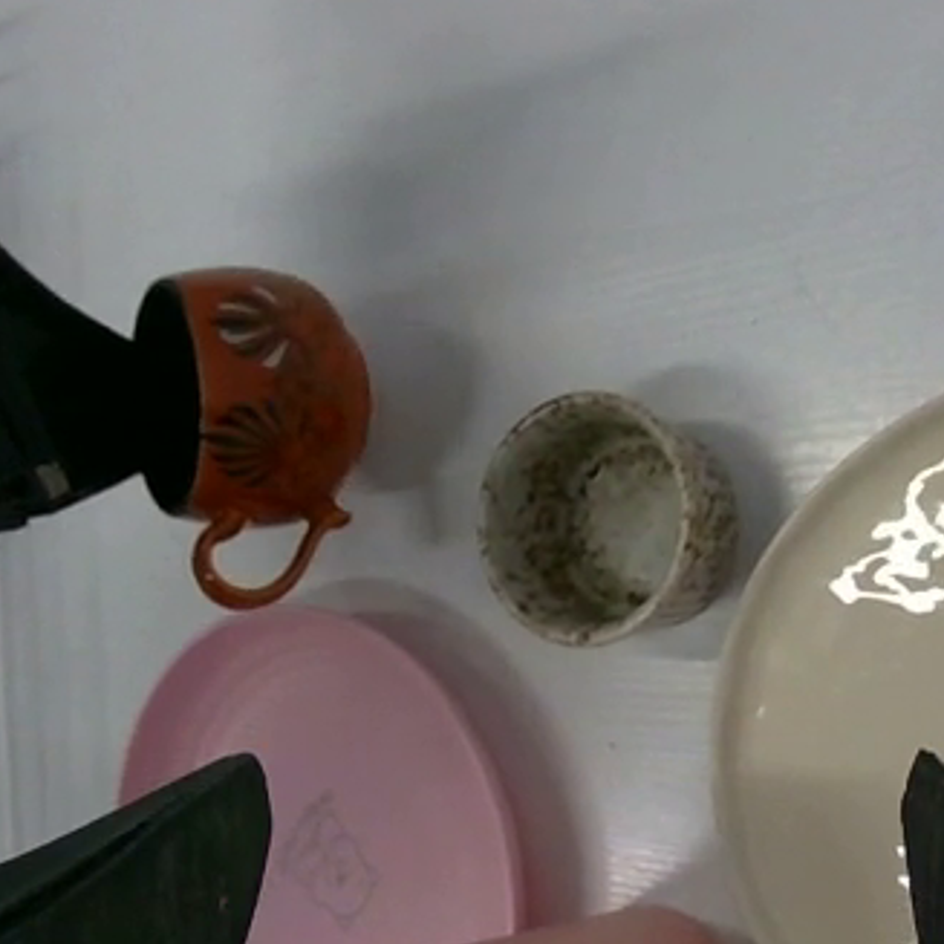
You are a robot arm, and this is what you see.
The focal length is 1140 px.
Question: is the claw on the left of the pink plate at (396, 864)? Yes or no?
Answer: No

Question: On screen, relative to the dark red-orange mug at (255, 362), is the pink plate at (396, 864) up or down?
Answer: Down

Question: What lateral direction should the gripper take to retreat from the dark red-orange mug at (255, 362)?
Answer: Right

